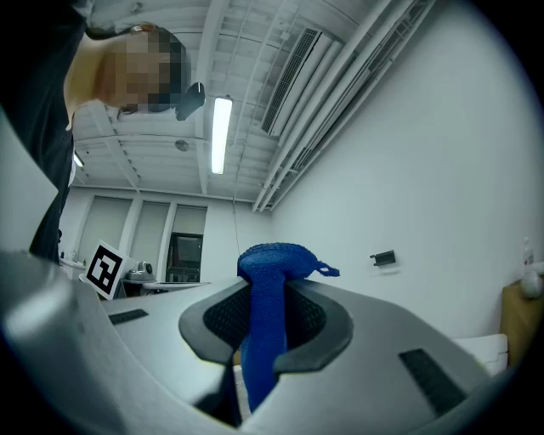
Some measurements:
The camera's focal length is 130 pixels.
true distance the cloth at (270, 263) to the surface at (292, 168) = 2.14 m.
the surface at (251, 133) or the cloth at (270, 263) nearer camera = The cloth at (270, 263).
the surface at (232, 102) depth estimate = 1.04 m.
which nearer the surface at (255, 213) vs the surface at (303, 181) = The surface at (303, 181).
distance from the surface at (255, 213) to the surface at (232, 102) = 2.36 m.
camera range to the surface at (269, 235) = 2.95 m.
